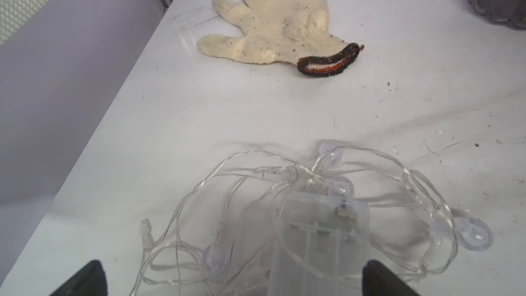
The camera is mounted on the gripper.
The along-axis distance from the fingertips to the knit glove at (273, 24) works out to 25.3cm.
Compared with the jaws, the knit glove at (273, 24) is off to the right.
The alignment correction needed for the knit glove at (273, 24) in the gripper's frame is 4.1cm to the right and 5.7cm up.
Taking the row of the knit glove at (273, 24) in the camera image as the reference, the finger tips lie below it.
